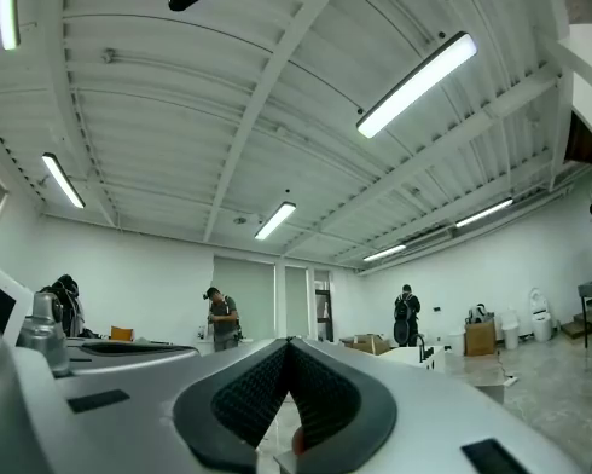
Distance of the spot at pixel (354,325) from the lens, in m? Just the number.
5.00
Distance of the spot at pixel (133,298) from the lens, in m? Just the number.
2.57
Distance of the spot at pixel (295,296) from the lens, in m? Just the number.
4.62
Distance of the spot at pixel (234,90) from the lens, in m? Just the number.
1.31
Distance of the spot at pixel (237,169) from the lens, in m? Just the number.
2.17
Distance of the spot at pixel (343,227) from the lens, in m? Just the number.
3.81
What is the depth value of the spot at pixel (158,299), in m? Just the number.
2.84
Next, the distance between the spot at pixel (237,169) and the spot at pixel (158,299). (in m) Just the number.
2.84
